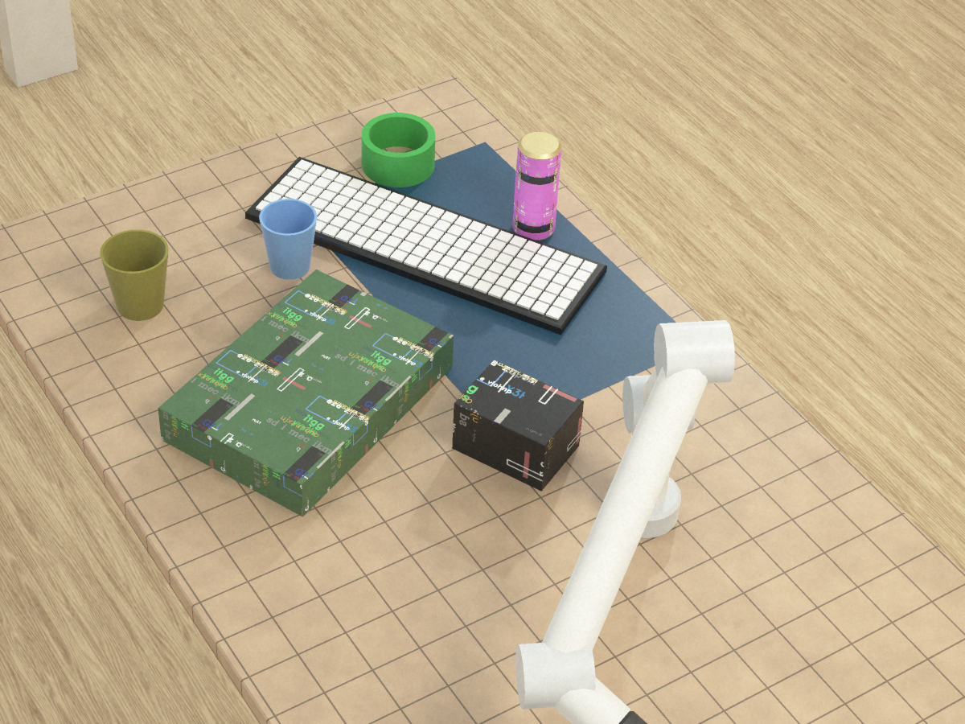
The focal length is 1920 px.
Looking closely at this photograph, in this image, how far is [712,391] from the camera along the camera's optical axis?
2.200 meters

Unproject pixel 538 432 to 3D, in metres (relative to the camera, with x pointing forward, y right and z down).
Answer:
(2.040, 0.059, 0.075)

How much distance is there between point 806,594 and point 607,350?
0.406m

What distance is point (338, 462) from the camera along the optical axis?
205.3 cm

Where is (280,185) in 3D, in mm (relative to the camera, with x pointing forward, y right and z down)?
(2412, -254, -222)

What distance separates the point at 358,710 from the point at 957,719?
585 millimetres

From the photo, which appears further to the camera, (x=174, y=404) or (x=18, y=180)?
(x=18, y=180)

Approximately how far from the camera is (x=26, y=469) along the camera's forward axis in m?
3.239

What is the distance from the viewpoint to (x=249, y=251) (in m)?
2.345

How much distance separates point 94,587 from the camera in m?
3.060

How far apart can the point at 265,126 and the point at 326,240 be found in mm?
1667

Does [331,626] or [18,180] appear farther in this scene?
[18,180]

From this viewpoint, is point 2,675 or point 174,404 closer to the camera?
point 174,404

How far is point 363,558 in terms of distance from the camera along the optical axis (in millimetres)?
1998

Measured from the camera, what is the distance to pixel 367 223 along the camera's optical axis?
2.366m

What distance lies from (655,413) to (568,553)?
0.321 meters

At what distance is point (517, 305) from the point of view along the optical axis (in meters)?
2.271
